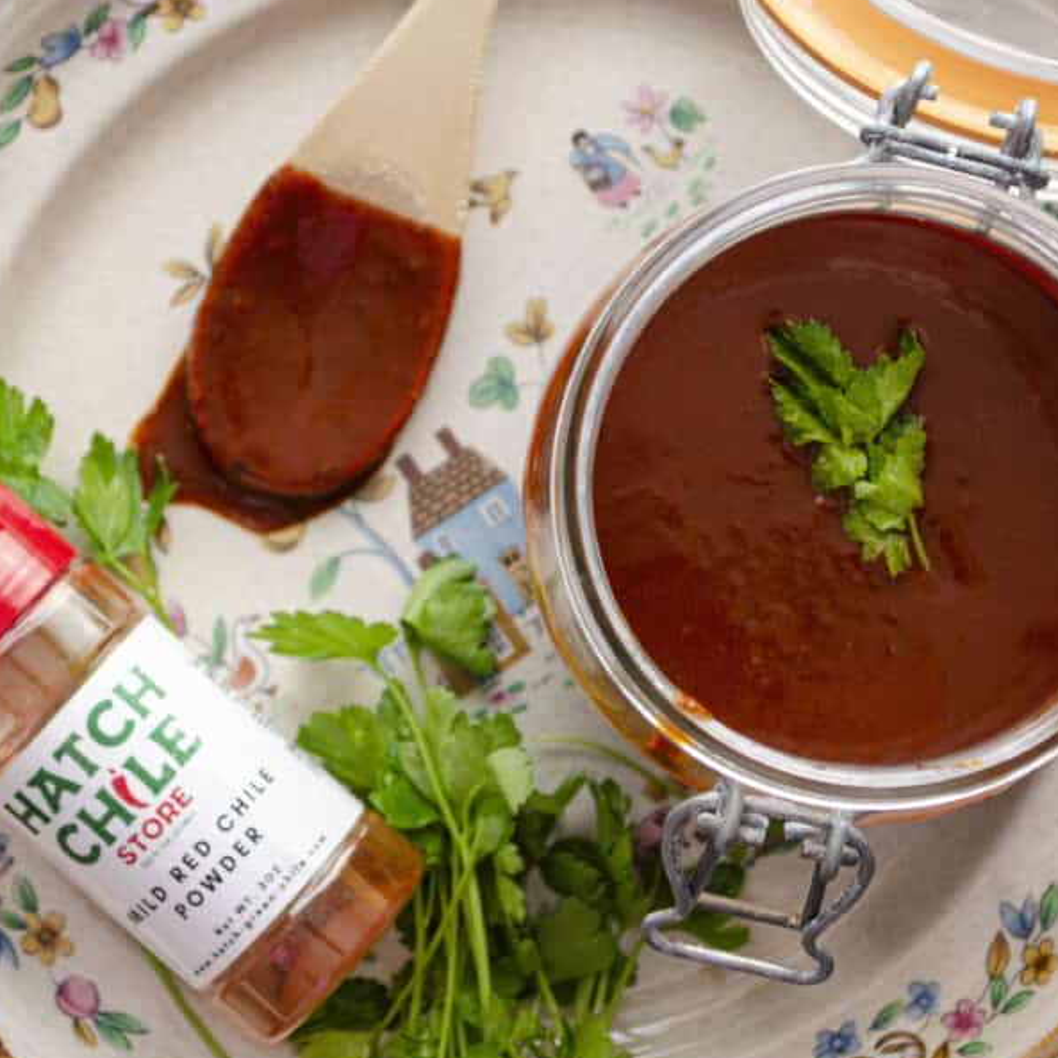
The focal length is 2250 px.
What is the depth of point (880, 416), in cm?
35.8
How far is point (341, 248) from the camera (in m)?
0.413
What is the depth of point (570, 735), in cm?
41.2
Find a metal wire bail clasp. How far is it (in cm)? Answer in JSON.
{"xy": [753, 832], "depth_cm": 35.1}
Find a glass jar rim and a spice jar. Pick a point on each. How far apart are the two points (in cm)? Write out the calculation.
Glass jar rim: pixel (885, 200), depth ≈ 36.8 cm
Spice jar: pixel (127, 766), depth ≈ 37.2 cm
Difference in the image plane ≈ 15.5 cm
Depth difference = 37.2 - 36.8 = 0.4 cm
Total distance = √(difference in the image plane² + depth difference²) = √(15.5² + 0.4²) = 15.5 cm
